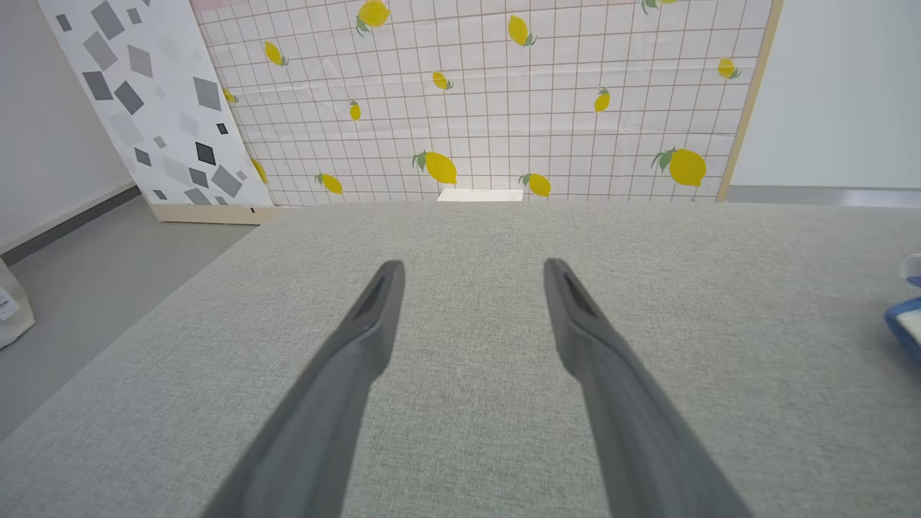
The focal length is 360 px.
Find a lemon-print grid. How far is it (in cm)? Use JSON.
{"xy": [513, 123], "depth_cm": 84.7}
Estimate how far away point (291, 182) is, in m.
1.092
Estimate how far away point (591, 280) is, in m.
0.273
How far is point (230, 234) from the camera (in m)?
1.208
